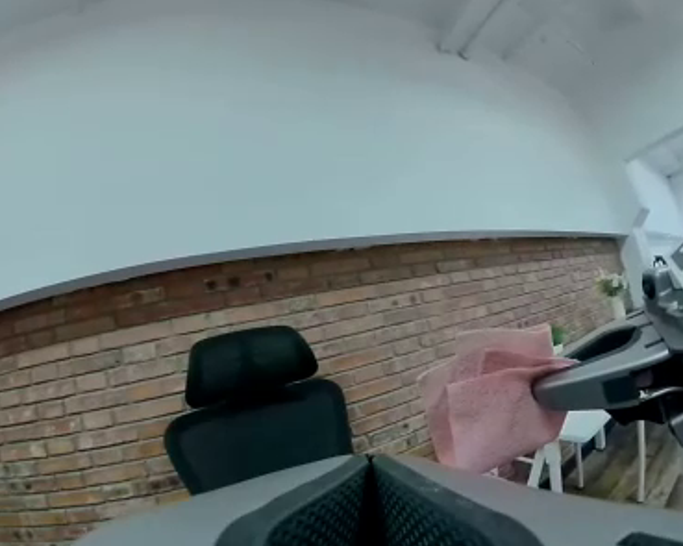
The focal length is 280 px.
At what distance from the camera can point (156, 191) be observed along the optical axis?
927mm

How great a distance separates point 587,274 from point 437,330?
1.73 meters

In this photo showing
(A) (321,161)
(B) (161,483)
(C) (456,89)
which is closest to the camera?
(B) (161,483)

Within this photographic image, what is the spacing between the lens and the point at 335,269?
1.17 m

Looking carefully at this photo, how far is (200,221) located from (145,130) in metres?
0.52

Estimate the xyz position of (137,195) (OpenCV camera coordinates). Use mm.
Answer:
(-732, -298, 904)

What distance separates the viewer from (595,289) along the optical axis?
5.967 feet

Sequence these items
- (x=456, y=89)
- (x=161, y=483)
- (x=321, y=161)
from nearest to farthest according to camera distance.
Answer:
(x=161, y=483), (x=321, y=161), (x=456, y=89)

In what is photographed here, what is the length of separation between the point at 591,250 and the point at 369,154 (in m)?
2.22

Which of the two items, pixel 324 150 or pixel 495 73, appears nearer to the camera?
pixel 324 150

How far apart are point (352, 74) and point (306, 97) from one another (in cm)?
33.4

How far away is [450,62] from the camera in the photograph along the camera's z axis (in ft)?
5.37

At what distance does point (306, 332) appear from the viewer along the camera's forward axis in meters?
1.05

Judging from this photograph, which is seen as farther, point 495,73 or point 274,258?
point 495,73

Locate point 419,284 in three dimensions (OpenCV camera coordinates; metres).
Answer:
(0.362, 0.047, 1.268)

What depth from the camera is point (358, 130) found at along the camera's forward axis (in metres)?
1.26

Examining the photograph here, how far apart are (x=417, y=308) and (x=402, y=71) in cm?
137.4

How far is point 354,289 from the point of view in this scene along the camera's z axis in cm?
116.4

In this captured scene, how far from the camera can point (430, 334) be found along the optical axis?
1203mm

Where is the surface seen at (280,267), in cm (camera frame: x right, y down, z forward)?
(-24.1, -2.4, 110.2)

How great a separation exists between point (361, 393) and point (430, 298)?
21.52 inches

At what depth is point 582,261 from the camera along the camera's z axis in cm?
184.5

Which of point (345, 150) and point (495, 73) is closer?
point (345, 150)
